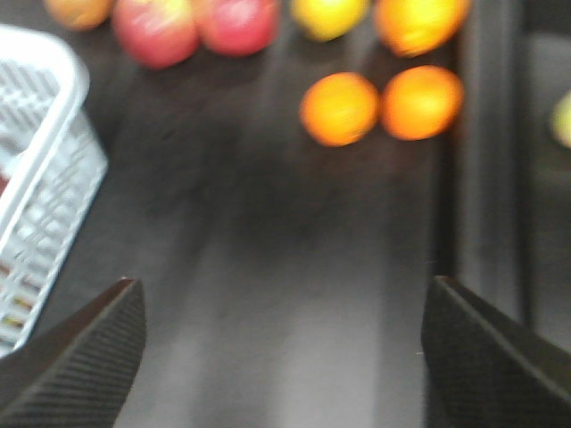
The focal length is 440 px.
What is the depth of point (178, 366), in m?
0.409
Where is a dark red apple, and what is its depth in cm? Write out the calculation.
Position in the image: (155, 30)
Edge pixels: (116, 34), (197, 34)
Size in the image = 197 - 116 = 81 px
Actual size ~ 9.0 cm
Depth = focal length * actual size / size in the image = 440 * 9.0 / 81 = 48.9 cm
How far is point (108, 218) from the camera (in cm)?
46.5
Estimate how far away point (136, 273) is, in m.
0.442
